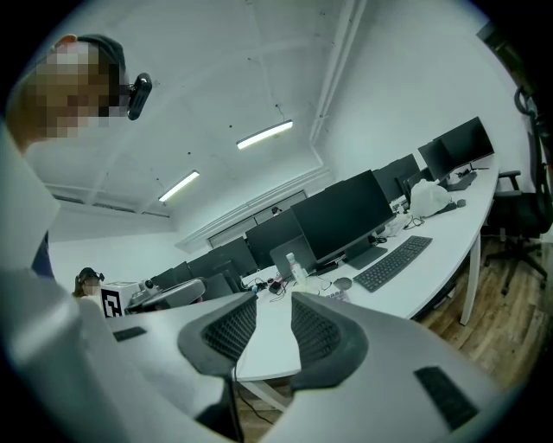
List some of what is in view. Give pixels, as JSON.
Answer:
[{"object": "calculator", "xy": [334, 296]}]

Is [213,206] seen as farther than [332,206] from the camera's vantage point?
Yes

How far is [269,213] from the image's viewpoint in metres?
3.716

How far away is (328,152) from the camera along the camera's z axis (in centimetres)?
317.5

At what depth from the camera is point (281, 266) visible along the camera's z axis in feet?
2.621

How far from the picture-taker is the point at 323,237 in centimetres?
62.4

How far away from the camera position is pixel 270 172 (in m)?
3.361

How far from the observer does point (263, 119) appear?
2.360 meters

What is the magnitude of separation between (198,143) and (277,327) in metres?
3.199

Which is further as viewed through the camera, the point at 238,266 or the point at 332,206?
the point at 238,266

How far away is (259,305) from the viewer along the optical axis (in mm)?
674

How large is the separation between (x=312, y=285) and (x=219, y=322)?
68.7 centimetres

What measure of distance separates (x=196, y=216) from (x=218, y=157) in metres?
1.837

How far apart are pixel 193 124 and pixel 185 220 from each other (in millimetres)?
2790

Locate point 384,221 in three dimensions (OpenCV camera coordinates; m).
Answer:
(0.595, -0.026, 0.603)

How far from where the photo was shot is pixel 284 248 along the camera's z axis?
0.792 m

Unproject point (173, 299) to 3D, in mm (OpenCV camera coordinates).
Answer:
(-148, 104, 142)

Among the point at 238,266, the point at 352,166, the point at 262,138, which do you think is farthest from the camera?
the point at 352,166
